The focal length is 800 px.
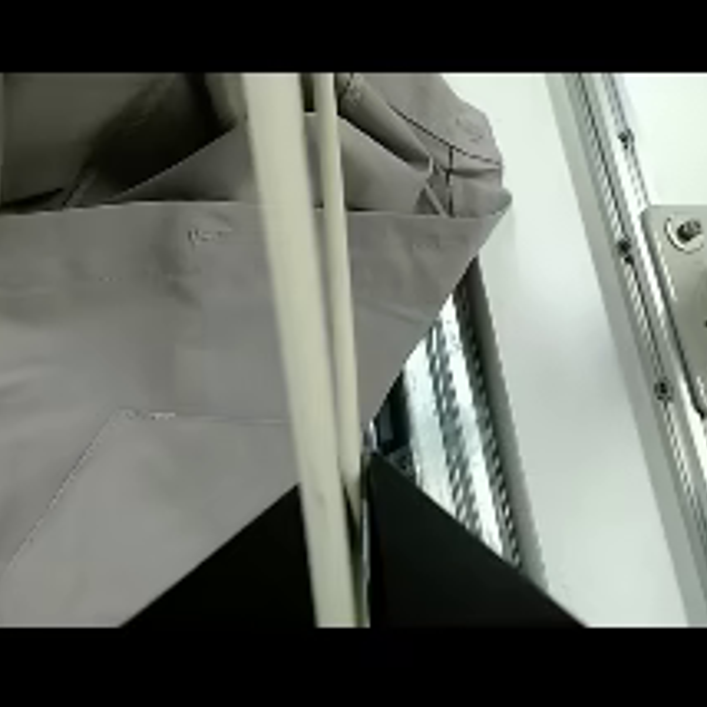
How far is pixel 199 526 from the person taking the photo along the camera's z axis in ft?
0.875

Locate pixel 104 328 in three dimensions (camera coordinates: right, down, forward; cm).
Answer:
(-8.8, -0.9, 27.9)

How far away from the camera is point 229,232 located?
301 mm

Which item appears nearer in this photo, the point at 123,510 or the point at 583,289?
the point at 123,510

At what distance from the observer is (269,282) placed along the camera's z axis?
0.303 meters

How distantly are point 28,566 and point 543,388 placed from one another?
210mm

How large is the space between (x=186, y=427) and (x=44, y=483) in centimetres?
5.0

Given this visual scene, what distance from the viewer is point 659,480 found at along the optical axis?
339mm

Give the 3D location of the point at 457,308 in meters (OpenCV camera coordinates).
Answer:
(0.045, -0.019, 0.344)

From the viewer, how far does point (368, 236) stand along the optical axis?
306 mm

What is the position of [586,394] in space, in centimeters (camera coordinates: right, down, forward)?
(10.0, 1.8, 34.2)

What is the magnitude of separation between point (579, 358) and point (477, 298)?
0.052 meters

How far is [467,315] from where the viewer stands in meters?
0.344

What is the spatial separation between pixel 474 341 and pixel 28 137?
0.636ft

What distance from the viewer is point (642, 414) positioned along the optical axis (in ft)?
1.141

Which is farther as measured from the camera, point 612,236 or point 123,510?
point 612,236

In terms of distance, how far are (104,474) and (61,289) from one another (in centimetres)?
6.8

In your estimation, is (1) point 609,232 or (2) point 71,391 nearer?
(2) point 71,391

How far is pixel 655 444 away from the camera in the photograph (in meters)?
0.345

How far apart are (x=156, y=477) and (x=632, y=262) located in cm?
23.4

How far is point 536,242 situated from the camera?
1.183ft
